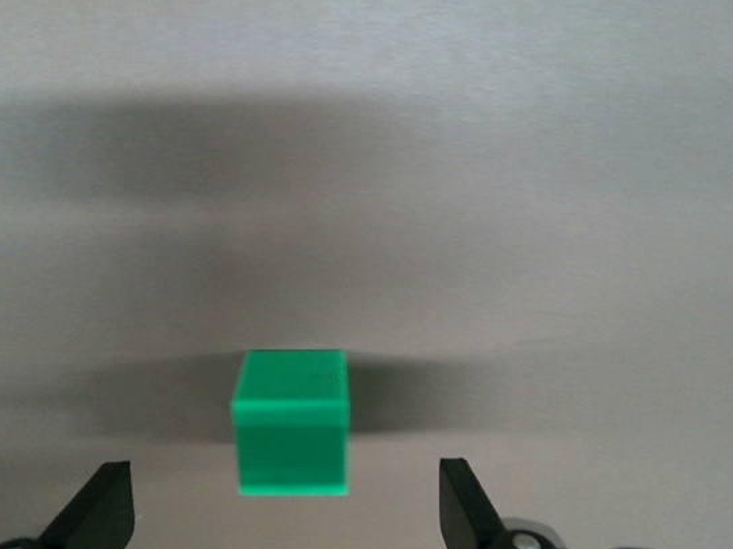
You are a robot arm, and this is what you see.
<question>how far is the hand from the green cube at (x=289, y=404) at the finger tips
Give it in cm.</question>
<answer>Roughly 2.4 cm.</answer>
